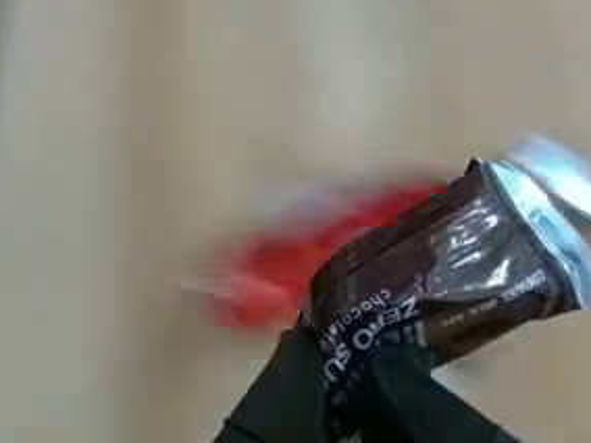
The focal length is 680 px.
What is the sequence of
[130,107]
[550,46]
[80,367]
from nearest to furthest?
[80,367], [550,46], [130,107]

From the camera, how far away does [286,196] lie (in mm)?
208

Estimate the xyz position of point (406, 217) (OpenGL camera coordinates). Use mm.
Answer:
(18, 1, -111)

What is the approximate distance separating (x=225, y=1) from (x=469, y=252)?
179mm

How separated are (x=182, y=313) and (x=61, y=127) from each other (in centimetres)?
8.8

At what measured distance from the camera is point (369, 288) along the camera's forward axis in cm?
10.4

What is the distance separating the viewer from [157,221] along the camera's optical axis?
212mm

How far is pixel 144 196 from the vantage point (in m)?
0.218

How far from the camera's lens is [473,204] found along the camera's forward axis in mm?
108

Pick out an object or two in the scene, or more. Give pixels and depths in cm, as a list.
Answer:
- black-and-silver candy bar (454,279): 10.3 cm

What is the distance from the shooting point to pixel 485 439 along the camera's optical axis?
0.236 ft

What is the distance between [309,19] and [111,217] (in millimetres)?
97

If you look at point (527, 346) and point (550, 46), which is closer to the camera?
point (527, 346)

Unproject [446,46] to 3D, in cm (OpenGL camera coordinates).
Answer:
(4.9, 5.6, -22.4)

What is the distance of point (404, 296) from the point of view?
0.335ft

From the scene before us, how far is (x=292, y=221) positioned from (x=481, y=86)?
73mm

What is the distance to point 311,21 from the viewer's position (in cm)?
24.1

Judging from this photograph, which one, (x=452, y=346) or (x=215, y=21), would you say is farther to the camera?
(x=215, y=21)
